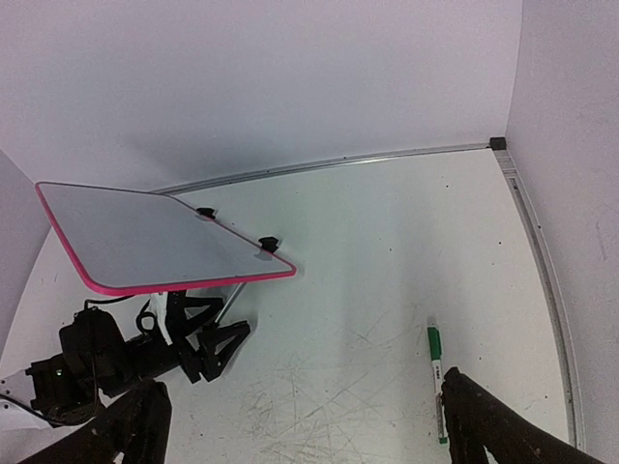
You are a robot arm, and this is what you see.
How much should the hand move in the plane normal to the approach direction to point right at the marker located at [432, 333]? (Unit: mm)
right by 156 mm; down by 187 mm
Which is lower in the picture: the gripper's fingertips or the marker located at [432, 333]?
the gripper's fingertips
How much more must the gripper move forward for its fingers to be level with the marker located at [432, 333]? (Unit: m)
roughly 0.217 m
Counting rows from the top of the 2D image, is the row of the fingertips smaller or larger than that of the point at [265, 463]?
smaller
